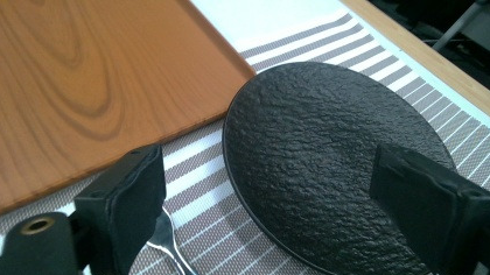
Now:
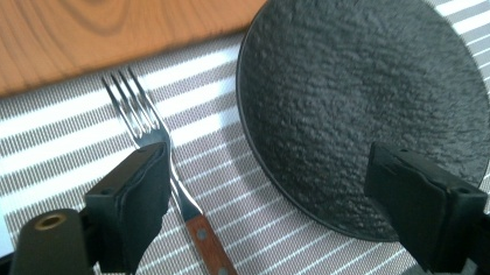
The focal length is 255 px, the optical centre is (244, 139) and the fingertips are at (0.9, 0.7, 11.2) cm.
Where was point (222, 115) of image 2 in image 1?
[216, 191]
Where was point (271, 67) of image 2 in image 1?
[251, 141]
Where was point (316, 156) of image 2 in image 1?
[310, 211]
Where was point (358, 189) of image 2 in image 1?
[358, 235]
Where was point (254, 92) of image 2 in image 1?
[242, 164]
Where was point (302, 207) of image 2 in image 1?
[311, 263]
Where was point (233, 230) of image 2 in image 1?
out of view
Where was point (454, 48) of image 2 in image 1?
[394, 101]
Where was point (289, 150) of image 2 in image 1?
[284, 210]
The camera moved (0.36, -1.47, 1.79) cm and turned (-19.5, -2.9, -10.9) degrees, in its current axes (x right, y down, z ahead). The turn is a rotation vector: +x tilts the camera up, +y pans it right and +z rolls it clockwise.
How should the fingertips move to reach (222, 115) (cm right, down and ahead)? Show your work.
In image 1: (216, 191)
Lens distortion: small
Without the rotation = (216, 191) rotated by (19.5, 2.9, 10.9) degrees = (228, 99)
Disparity in y = 99 - 115 = -16 px
Pixels from centre = 99 - 139 = -40 px
Depth = (focal length · move down - pixels from centre · move ahead) / disparity = (255 · (-1.47) - (-40) · 1.79) / (-16) = (-374.85 - (-71.6)) / (-16) = -303.25 / (-16) = 19.0 cm
Right of the camera = (x - centre x) · depth / focal length = (222 - 244) · 19.0 / 255 = -1.6 cm
Down from the camera = (y - centre y) · depth / focal length = (115 - 139) · 19.0 / 255 = -1.8 cm
Offset = (right, down, depth) - fingertips = (-1.6, -1.8, 19.0) - (0.9, 0.7, 11.2) = (-2.5, -2.5, 7.8) cm
Between the fingers? no
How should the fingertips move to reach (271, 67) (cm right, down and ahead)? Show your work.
In image 1: (251, 141)
Lens distortion: small
Without the rotation = (251, 141) rotated by (19.5, 2.9, 10.9) degrees = (273, 54)
Disparity in y = 54 - 67 = -13 px
Pixels from centre = 54 - 139 = -85 px
Depth = (focal length · move down - pixels from centre · move ahead) / disparity = (255 · (-1.47) - (-85) · 1.79) / (-13) = (-374.85 - (-152.15)) / (-13) = -222.7 / (-13) = 17.1 cm
Right of the camera = (x - centre x) · depth / focal length = (271 - 244) · 17.1 / 255 = 1.8 cm
Down from the camera = (y - centre y) · depth / focal length = (67 - 139) · 17.1 / 255 = -4.8 cm
Offset = (right, down, depth) - fingertips = (1.8, -4.8, 17.1) - (0.9, 0.7, 11.2) = (0.9, -5.5, 5.9) cm
Between the fingers? no
